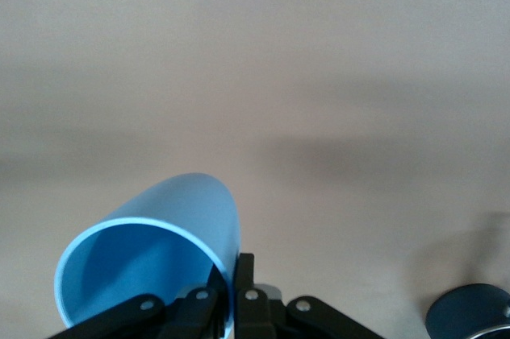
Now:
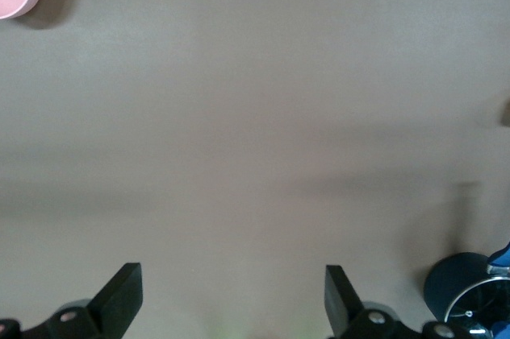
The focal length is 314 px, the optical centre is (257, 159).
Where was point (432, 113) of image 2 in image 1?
[479, 130]
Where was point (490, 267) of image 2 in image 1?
[509, 310]
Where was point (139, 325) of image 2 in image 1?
hidden
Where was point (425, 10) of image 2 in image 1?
out of view
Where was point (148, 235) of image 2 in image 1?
hidden
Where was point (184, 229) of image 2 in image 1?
hidden
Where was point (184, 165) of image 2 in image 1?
[170, 163]
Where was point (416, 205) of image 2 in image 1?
[437, 231]
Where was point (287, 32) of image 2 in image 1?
[315, 11]
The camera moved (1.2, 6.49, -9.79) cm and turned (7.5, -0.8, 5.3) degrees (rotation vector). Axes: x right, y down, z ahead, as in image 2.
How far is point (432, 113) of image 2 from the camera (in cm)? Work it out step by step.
Match in image 1: (479, 130)
Lens distortion: small
Without the rotation = (479, 130) rotated by (-7.5, 0.8, -5.3) degrees = (482, 150)
Parallax in x = 482 - 432 = 50 px
Pixels from centre = 482 - 257 = 225 px
Depth = (focal length · move right - pixels from centre · move ahead) / parallax = (314 · 1.2 - 225 · (-9.79)) / 50 = (376.8 - (-2202.75)) / 50 = 2579.55 / 50 = 51.6 cm
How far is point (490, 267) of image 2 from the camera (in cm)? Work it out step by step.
Match in image 1: (509, 310)
Lens distortion: small
Without the rotation = (509, 310) rotated by (-7.5, 0.8, -5.3) degrees = (551, 339)
Parallax in y = 339 - 267 = 72 px
Pixels from centre = 339 - 159 = 180 px
Depth = (focal length · move down - pixels from centre · move ahead) / parallax = (314 · 6.49 - 180 · (-9.79)) / 72 = (2037.86 - (-1762.2)) / 72 = 3800.06 / 72 = 52.8 cm
